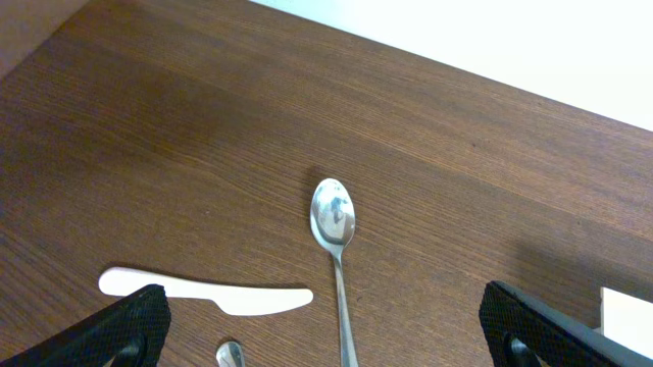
Side of the container @ (623, 312) with respect to the end effector: left or right? Reply in plain English.
With respect to the fingers, the container @ (623, 312) is located on the right.
In 3D, how far are the fingertips from the large spoon @ (334, 220)? Reply in plain English.
The large spoon @ (334, 220) is located 201 millimeters from the end effector's fingertips.
How far does the white plastic knife @ (204, 291) sit from the gripper fingertips? Reply in plain English.
Measured at the fingertips, my distance to the white plastic knife @ (204, 291) is 217 millimeters.
To have my jaws aim straight at the container @ (623, 312), which way in my camera view: up or down? Reply in plain English.
To line up on the container @ (623, 312), the camera view shows the gripper should go down.
What is the projected distance from the fingertips to the container @ (623, 312) along the approach direction? Reply in plain English.
Along where the gripper points, the separation between its tips and the container @ (623, 312) is 102 millimeters.
